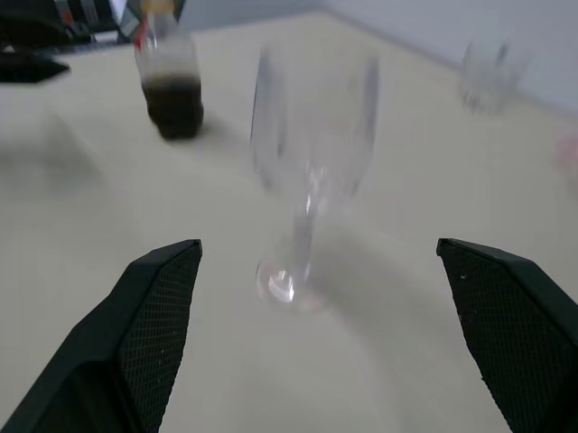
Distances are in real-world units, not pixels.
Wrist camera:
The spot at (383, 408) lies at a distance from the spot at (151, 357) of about 0.187 meters.
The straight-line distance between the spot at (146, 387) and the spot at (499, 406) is 0.072 meters.
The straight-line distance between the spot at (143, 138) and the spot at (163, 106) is 0.050 meters.
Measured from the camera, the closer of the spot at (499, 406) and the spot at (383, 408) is the spot at (499, 406).
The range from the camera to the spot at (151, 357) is 0.067 meters.
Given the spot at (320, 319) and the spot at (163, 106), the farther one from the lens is the spot at (163, 106).
